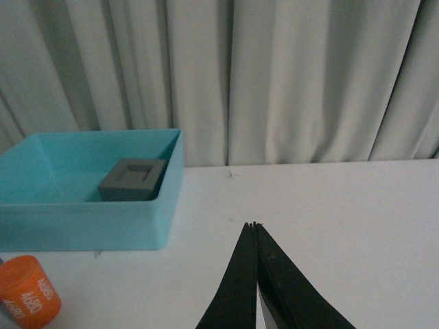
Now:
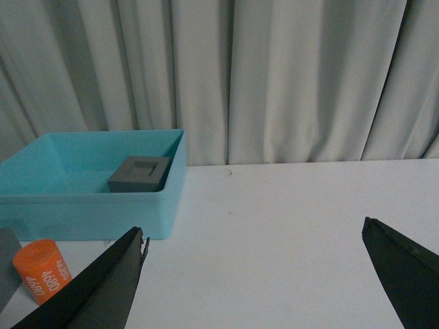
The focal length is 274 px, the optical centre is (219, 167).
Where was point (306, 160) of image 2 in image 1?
[311, 161]
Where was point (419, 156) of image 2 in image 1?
[430, 156]
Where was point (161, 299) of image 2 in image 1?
[155, 319]
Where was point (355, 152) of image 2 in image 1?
[363, 152]
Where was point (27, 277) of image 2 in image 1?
[4, 300]
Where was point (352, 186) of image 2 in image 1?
[360, 189]
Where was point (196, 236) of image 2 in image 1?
[194, 246]
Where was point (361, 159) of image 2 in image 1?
[368, 159]
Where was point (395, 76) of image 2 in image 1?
[408, 71]
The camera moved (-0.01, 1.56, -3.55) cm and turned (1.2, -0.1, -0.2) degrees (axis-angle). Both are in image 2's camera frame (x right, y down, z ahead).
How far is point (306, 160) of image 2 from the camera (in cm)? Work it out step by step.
In image 1: (311, 161)
Lens distortion: small
Corrected for the turn = (311, 161) rotated by (-1.2, 0.1, 0.2) degrees = (312, 167)
Shift in y = 167 - 160 = 7 px, too small to triangulate
Estimated depth ≈ 66.2 cm
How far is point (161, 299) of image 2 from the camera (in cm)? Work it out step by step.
In image 1: (155, 319)
Lens distortion: small
Corrected for the turn = (155, 319) rotated by (-1.2, 0.1, 0.2) degrees = (154, 326)
Shift in y = 326 - 299 = 27 px
Pixels from centre = 326 - 167 = 159 px
Depth = (focal length · move down - pixels from centre · move ahead) / shift = (274 · 1.56 - 159 · (-3.55)) / 27 = (427.44 - (-564.45)) / 27 = 991.89 / 27 = 36.7 cm
